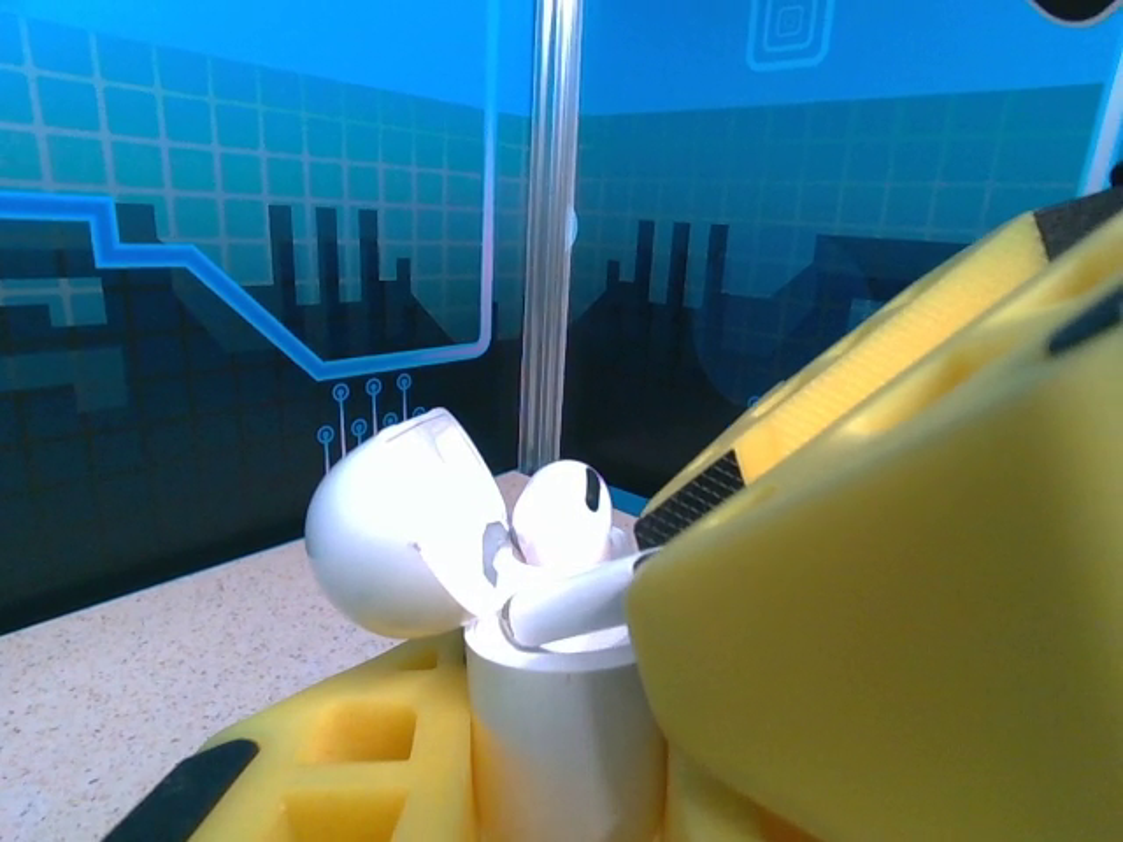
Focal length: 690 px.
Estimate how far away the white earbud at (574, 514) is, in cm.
9.2
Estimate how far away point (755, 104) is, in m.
0.62
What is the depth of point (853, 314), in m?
0.60
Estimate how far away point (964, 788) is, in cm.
3.6
